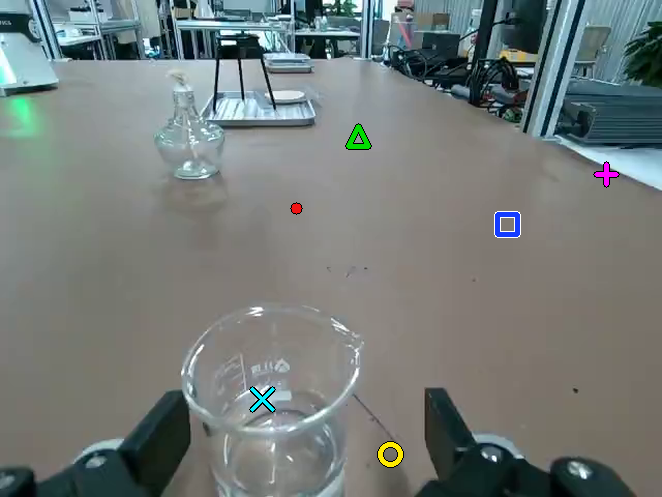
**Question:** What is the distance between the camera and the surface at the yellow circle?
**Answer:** Roughly 7.1 inches from the viewpoint.

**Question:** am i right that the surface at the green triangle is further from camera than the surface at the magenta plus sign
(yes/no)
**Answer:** yes

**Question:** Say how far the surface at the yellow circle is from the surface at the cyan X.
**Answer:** approx 2.5 inches

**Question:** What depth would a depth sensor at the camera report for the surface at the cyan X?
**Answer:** The depth is 6.9 inches.

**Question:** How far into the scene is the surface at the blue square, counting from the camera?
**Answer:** It's roughly 15.1 inches from the lens.

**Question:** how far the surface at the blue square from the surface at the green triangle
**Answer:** Best guess: 12.8 inches.

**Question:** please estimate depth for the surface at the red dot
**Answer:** Roughly 15.8 inches from the viewpoint.

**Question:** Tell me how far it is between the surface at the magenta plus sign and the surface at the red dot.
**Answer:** It comes to 16.1 inches.

